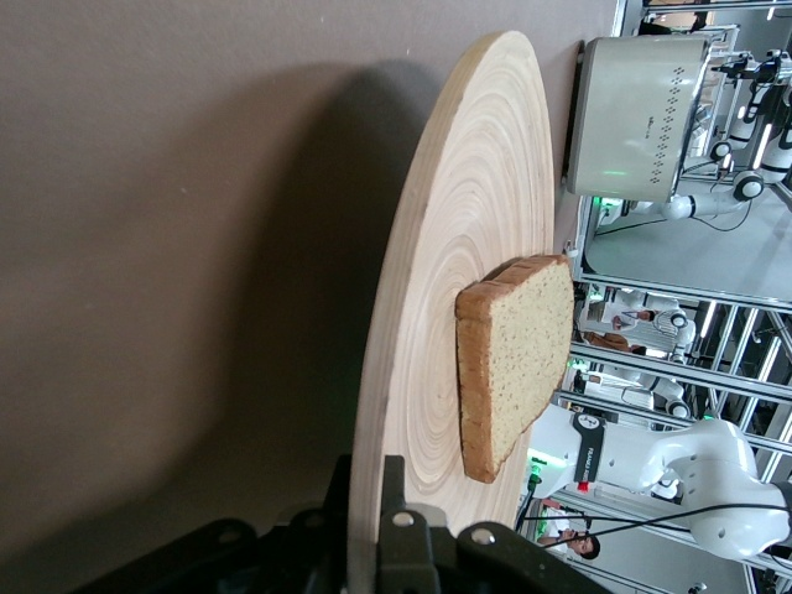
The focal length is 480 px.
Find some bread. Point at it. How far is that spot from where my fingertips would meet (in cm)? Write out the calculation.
Where the fingertips would meet: pixel (369, 483), depth ≈ 16.4 cm
Bread: pixel (512, 316), depth ≈ 24.4 cm
Forward = object depth - fingertip depth = 24.4 - 16.4 = 8.0 cm
Right of the fingertips ≈ 6.8 cm
Down from the fingertips ≈ -5.5 cm
Straight-line distance = √(forward² + right² + down²) = √(8.0² + 6.8² + (-5.5)²) = 11.9 cm
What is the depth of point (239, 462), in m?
0.159
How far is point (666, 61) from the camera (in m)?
0.673
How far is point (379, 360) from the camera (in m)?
0.112
